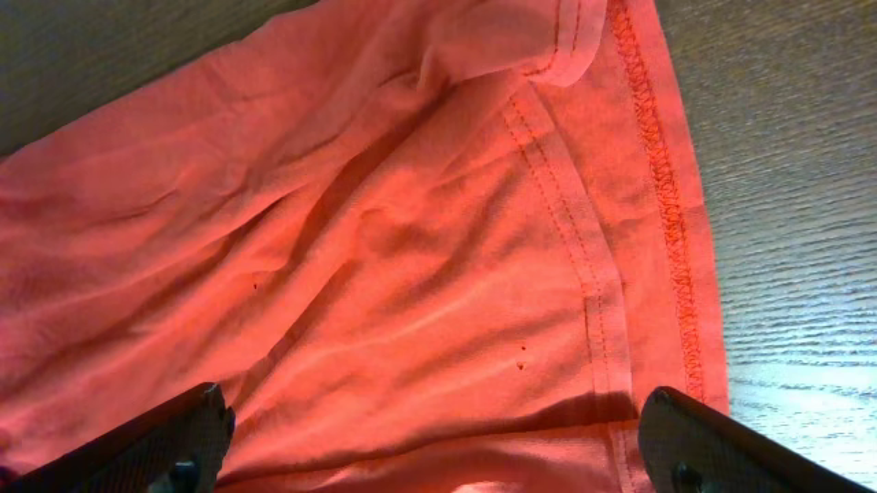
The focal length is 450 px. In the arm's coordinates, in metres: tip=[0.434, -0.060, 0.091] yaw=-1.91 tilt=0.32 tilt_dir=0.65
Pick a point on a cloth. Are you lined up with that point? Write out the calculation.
Cloth: at (370, 226)
Going straight down, the gripper lands at: (496, 274)
Offset right in the image: about -0.056 m
Offset up in the image: about 0.016 m
Image right, in the arm's axes = (cos(yaw), sin(yaw)) = (cos(-1.91), sin(-1.91)) = (-0.333, -0.943)
Image up, in the arm's axes = (-sin(yaw), cos(yaw)) = (0.943, -0.333)
Move = offset right * image right + offset up * image up = -0.056 * (-0.333, -0.943) + 0.016 * (0.943, -0.333) = (0.034, 0.047) m
Goal = tip + move = (0.434, -0.060) + (0.034, 0.047) = (0.468, -0.013) m
Length of the move = sqrt(0.034^2 + 0.047^2) = 0.058 m
Lined up (within 0.02 m)? 0.058 >= 0.02, so no
